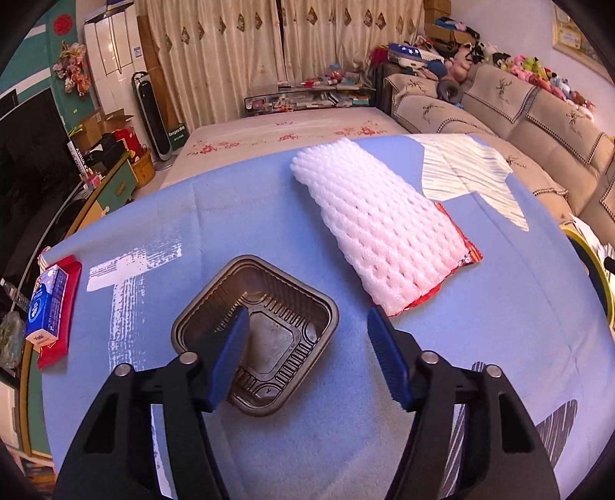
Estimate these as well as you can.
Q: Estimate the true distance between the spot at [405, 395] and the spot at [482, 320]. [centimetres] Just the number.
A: 10.9
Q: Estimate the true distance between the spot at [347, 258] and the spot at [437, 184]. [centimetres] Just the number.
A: 14.9
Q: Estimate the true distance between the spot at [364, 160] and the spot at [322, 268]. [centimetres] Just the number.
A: 9.3
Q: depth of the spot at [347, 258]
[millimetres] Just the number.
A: 139
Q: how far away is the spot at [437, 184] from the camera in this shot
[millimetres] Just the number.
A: 207
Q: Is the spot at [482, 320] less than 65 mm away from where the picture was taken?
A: no
